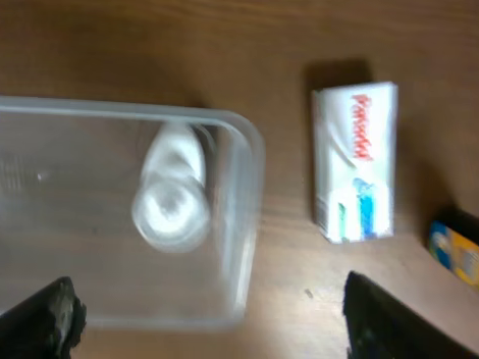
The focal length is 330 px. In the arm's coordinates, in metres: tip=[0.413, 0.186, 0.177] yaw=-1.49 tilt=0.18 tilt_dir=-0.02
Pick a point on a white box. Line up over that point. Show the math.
White box: pixel (354, 108)
Going straight down, the gripper lands at: (196, 215)
Gap right in the image ~ 0.116 m
Gap up in the image ~ 0.045 m
Image right, in the arm's axes = (cos(yaw), sin(yaw)) = (cos(-1.49), sin(-1.49)) = (0.081, -0.997)
Image up, in the arm's axes = (-sin(yaw), cos(yaw)) = (0.997, 0.081)
Move = gap right * image right + gap up * image up = 0.116 * (0.081, -0.997) + 0.045 * (0.997, 0.081) = (0.054, -0.112) m
New position = tip + move = (0.413, 0.186) + (0.054, -0.112) = (0.467, 0.074) m
Distance to move = sqrt(0.054**2 + (-0.112)**2) = 0.124 m
Lined up already (within 0.02 m)? 0.124 >= 0.02, so no
